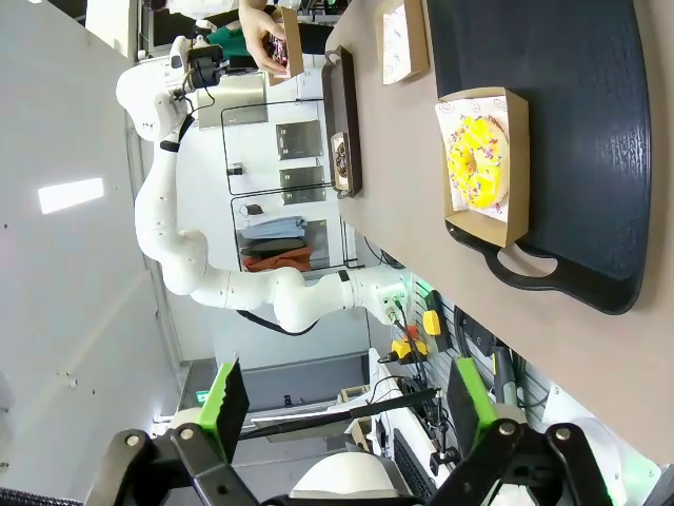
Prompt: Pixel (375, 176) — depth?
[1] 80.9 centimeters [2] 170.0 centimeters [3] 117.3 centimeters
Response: 1

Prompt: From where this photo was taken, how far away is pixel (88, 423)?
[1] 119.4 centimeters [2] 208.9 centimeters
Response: 2

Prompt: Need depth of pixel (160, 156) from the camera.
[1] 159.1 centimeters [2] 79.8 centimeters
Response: 2

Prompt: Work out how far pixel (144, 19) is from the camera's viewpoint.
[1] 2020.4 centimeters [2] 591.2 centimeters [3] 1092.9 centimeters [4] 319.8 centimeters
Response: 4

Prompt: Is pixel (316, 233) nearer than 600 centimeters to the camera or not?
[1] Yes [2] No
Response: 1

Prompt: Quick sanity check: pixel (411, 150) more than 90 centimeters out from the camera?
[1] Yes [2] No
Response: 2

